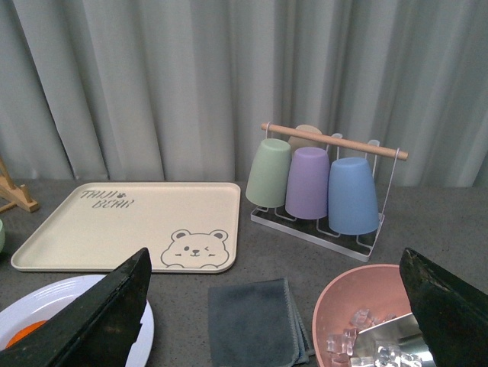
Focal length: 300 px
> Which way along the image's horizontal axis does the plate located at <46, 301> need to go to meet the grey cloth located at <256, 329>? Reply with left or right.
right
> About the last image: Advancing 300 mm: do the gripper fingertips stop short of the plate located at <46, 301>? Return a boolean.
False
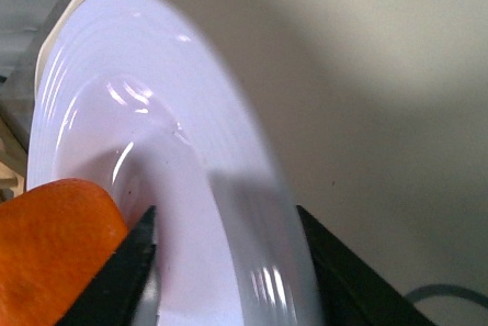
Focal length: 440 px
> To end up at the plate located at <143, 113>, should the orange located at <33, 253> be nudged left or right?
right
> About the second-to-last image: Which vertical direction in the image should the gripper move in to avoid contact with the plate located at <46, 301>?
up
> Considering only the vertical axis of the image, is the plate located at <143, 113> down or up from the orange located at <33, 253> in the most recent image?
up
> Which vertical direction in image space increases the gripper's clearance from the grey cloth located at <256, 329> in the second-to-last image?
up
